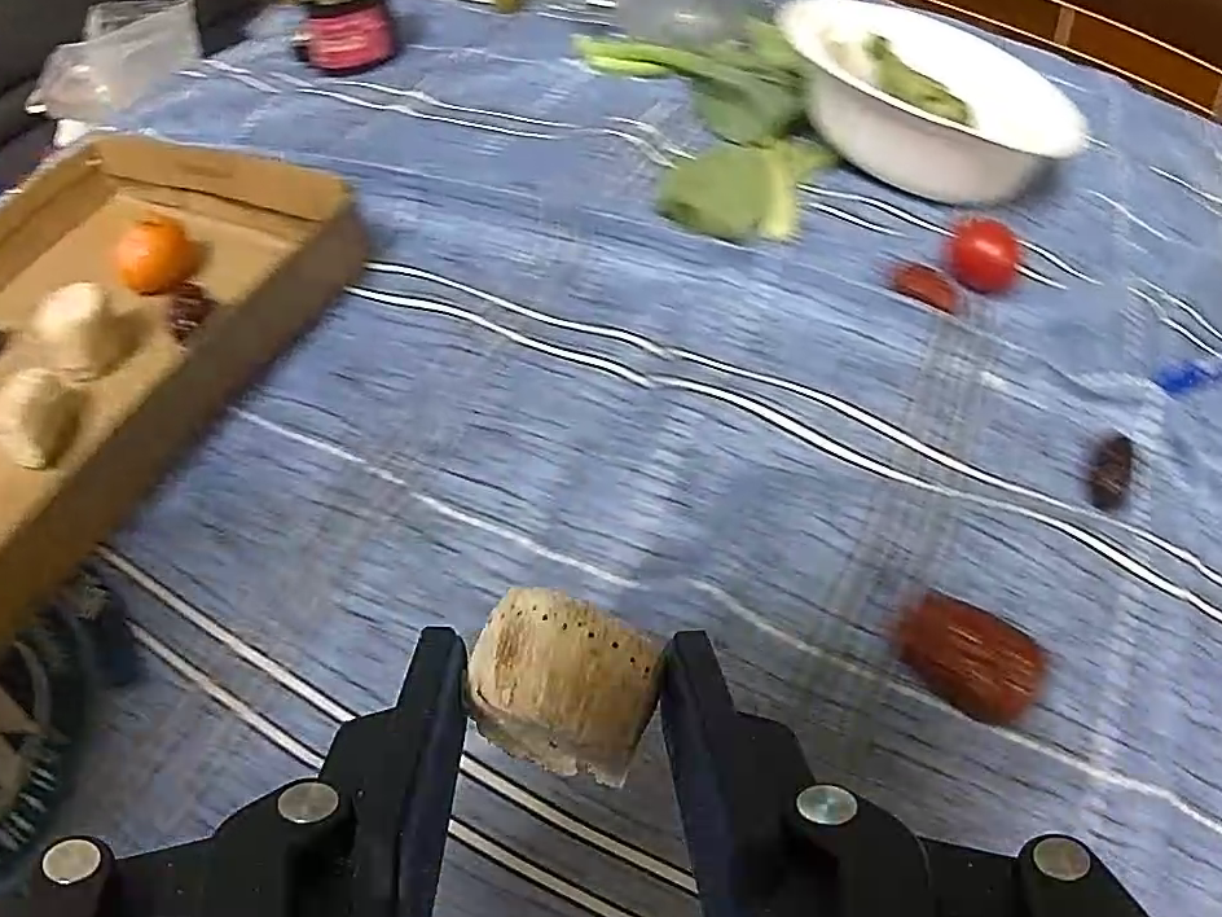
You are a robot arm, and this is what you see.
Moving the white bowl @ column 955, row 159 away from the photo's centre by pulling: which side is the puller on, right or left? Right
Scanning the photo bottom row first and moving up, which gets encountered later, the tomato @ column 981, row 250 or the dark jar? The dark jar
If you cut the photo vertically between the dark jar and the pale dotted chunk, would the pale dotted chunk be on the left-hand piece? No
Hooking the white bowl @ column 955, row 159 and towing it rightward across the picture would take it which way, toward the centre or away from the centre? Away from the centre
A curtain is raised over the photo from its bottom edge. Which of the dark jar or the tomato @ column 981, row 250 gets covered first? The tomato
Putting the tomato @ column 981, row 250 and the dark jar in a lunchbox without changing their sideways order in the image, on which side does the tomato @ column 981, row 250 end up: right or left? Right
